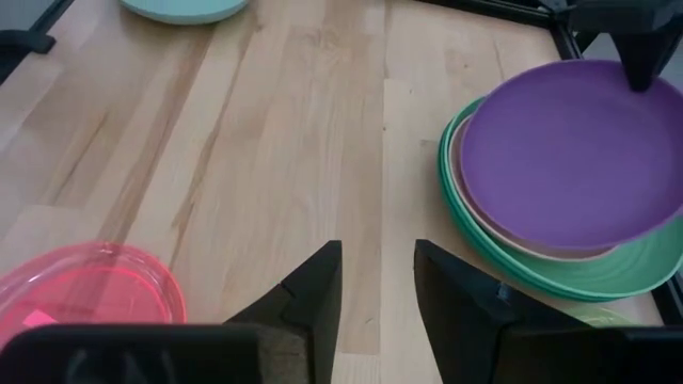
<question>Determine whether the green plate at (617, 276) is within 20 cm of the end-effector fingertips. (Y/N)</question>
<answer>N</answer>
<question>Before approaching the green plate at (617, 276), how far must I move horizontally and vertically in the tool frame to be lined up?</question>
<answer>right: 23.7 cm and down: 12.2 cm</answer>
